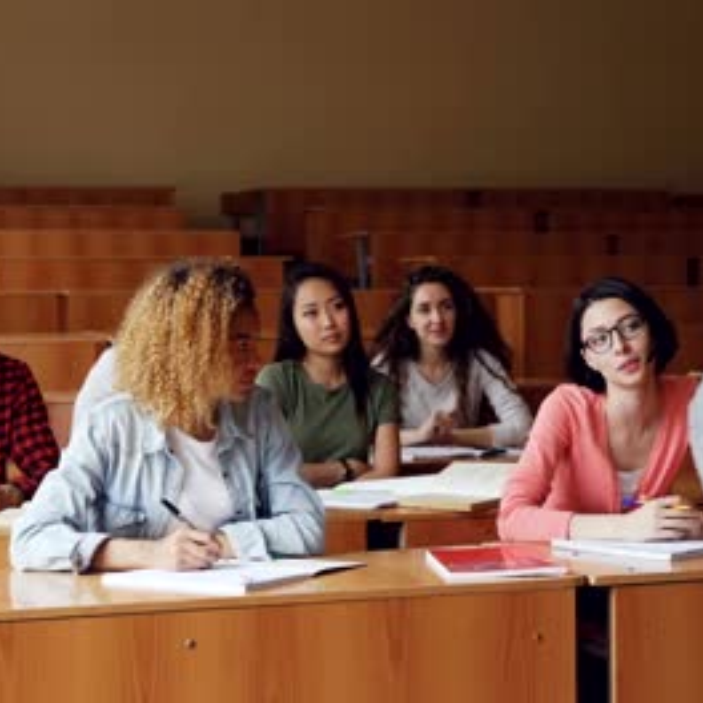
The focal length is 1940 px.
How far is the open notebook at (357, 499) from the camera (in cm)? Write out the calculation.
Opposite edges: (319, 498), (394, 499)
Physical size ≈ 16.8 cm
Apparent size = √((394 − 319)² + (499 − 498)²) = 75 px
Distance from the camera = focal length × physical size / apparent size = 1940 × 16.8 / 75 = 434.6 cm
